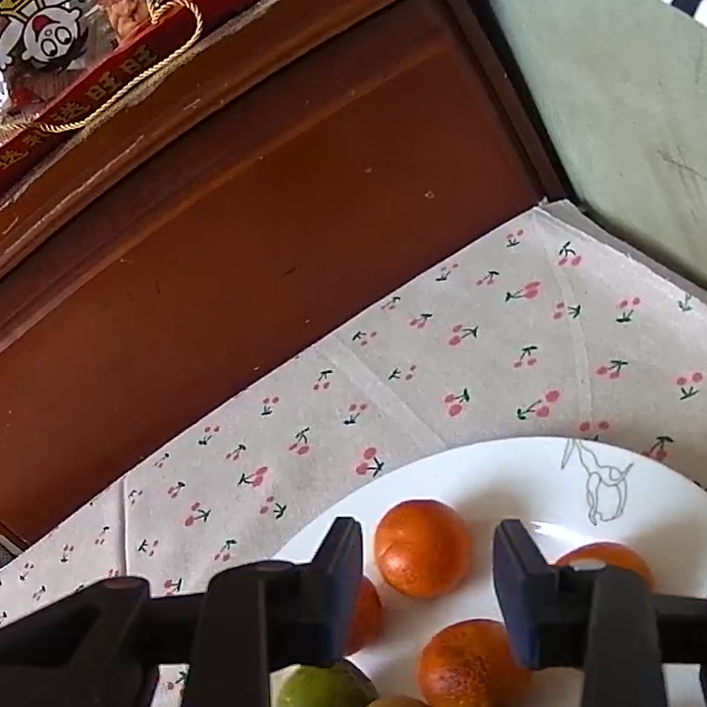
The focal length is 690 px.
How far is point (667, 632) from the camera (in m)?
0.09
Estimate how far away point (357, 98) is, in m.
0.33
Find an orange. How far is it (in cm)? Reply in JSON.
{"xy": [420, 561], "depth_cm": 21.0}
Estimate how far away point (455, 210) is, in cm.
37.3
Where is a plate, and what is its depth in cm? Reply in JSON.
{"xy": [691, 506], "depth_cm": 18.5}
